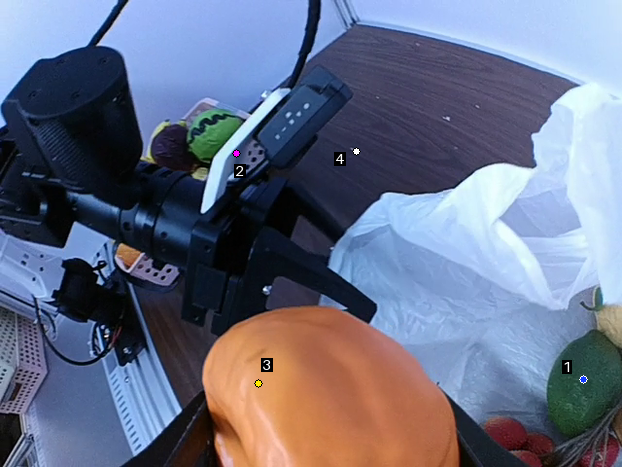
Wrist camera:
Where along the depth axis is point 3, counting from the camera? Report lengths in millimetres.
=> 67 mm
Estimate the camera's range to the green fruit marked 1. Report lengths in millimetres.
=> 174 mm
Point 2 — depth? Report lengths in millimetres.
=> 159 mm
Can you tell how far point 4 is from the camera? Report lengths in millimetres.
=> 447 mm
